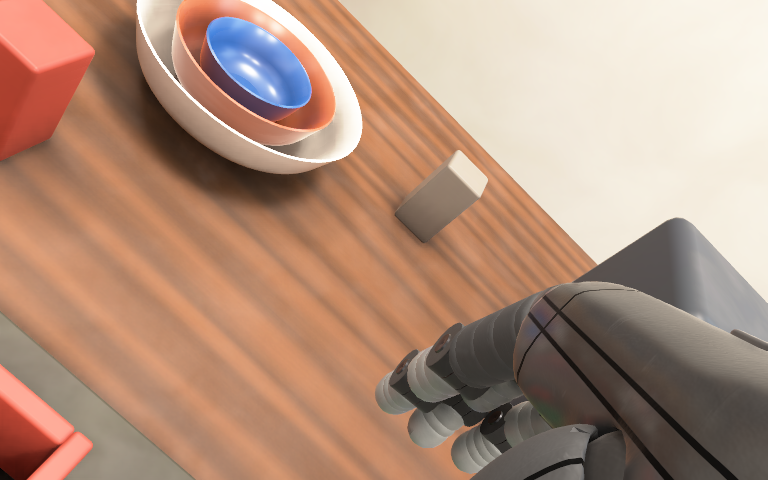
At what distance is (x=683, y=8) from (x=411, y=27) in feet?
2.188

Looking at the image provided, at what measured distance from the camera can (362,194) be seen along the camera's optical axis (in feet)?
1.866

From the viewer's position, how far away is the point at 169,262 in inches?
15.37

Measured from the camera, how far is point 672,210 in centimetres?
173.3

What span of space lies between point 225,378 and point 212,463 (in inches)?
1.99

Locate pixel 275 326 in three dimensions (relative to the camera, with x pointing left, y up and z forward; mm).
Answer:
(71, -56, 416)

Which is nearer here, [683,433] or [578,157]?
[683,433]

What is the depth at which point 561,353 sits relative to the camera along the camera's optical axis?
0.311 feet

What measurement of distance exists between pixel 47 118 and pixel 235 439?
207mm

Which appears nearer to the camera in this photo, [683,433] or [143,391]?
[683,433]

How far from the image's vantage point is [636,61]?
1.585 meters

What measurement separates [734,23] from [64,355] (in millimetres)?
1612

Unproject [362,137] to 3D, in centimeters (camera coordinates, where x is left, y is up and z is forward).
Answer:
(2.1, 10.0, 62.5)

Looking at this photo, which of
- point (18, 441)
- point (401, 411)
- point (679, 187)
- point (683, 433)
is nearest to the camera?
point (683, 433)

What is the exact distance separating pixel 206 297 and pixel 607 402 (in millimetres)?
343

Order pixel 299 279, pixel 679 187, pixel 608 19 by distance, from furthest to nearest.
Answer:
pixel 679 187, pixel 608 19, pixel 299 279

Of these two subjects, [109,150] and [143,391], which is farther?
[109,150]

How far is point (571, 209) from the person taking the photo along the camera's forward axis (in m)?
1.824

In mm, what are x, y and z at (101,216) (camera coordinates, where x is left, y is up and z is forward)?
(167, 14, 377)

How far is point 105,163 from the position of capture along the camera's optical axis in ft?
1.318

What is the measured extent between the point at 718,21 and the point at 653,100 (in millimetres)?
224

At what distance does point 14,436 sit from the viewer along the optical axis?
0.774 ft

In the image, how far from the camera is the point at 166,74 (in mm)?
405
